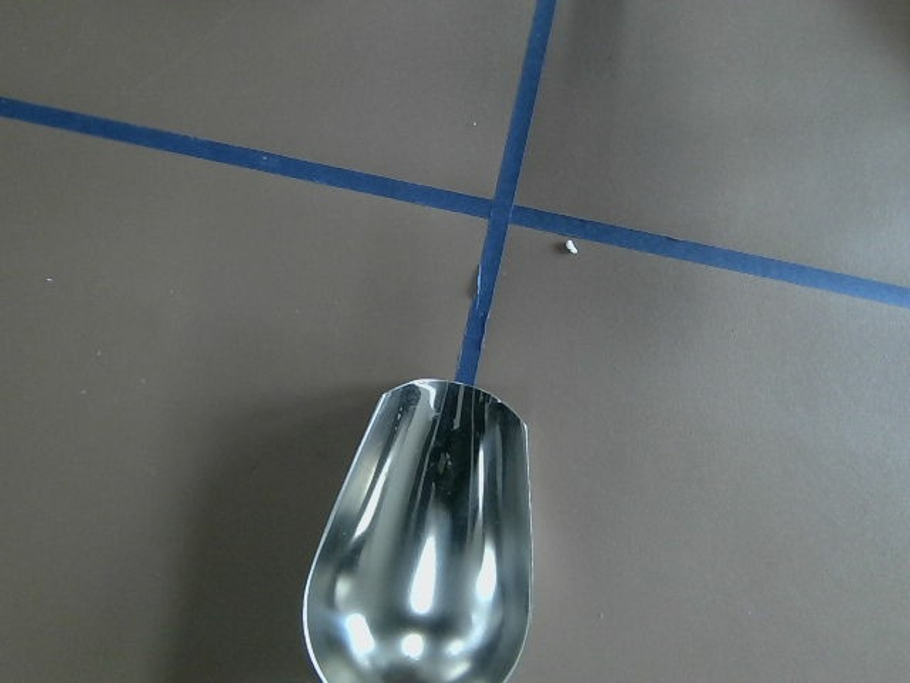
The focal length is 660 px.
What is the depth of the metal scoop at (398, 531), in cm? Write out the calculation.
True size ≈ 9.5 cm
Edge pixels: (324, 531), (531, 531)
Size in pixels = 531 - 324 = 207 px
Depth = focal length * true size / size in pixels = 660 * 9.5 / 207 = 30.3 cm
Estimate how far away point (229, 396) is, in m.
0.327
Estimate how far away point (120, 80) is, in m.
0.336
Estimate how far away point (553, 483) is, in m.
0.326
